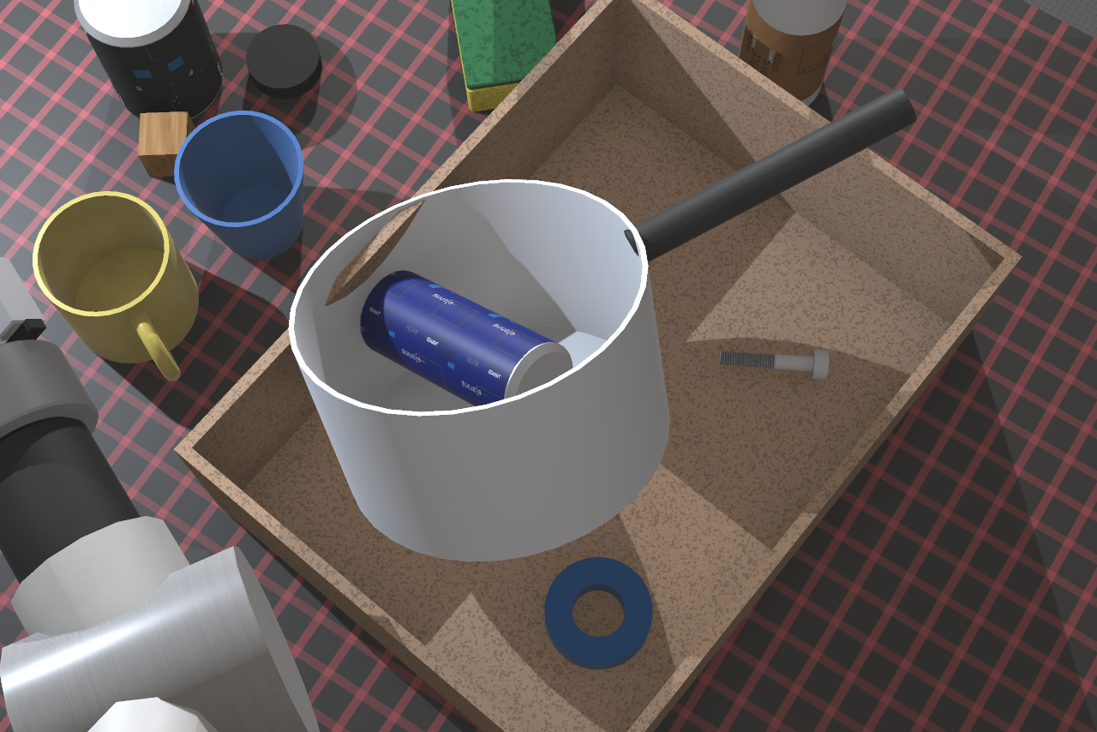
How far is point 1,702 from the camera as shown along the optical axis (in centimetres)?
96.5

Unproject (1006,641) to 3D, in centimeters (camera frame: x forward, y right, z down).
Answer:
(97.2, 28.0, 16.8)

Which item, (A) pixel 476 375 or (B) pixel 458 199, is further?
(B) pixel 458 199

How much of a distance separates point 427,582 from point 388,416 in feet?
0.687

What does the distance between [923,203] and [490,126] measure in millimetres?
262

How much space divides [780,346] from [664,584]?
0.574 ft

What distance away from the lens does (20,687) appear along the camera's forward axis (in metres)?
0.653

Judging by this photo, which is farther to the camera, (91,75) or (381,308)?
(91,75)

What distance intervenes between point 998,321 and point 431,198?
384mm

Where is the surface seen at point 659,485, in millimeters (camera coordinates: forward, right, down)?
(1004, 70, 75)

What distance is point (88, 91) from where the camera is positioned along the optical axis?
110.5 centimetres

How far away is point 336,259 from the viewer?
3.027ft

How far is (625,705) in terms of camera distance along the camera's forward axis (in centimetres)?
95.8

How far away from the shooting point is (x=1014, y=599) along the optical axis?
3.218 ft

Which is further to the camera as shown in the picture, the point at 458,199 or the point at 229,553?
the point at 458,199

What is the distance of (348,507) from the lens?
3.283ft

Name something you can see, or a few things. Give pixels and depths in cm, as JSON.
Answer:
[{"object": "bolt", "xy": [781, 362], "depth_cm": 101.6}, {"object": "cube", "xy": [162, 140], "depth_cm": 105.6}]

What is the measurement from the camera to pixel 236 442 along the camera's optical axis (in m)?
0.943
